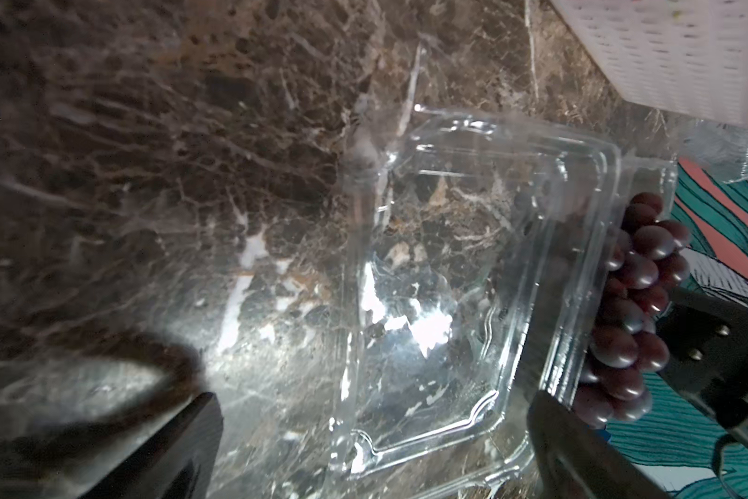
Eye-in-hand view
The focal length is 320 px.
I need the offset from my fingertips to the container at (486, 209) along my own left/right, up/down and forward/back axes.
0.067 metres right / 0.015 metres up / 0.106 metres forward

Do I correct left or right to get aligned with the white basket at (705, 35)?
right

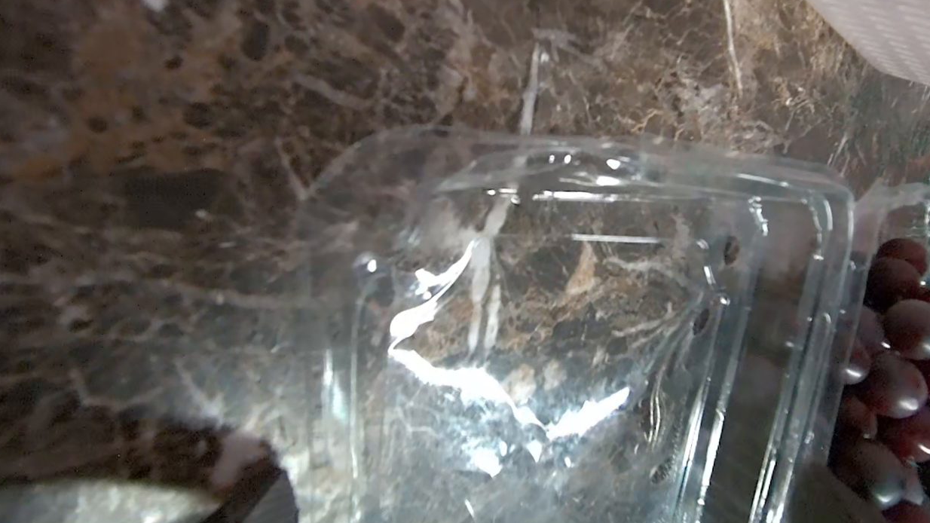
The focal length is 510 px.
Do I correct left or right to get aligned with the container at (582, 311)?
right

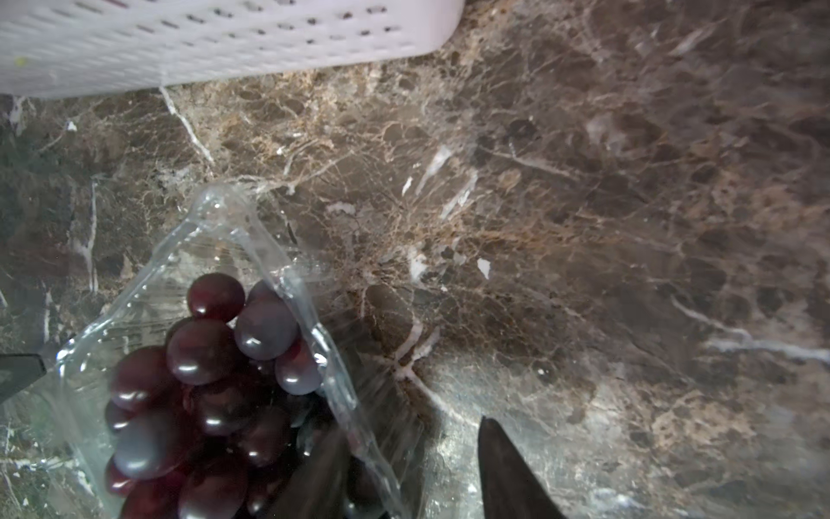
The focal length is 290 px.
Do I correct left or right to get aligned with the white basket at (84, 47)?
left

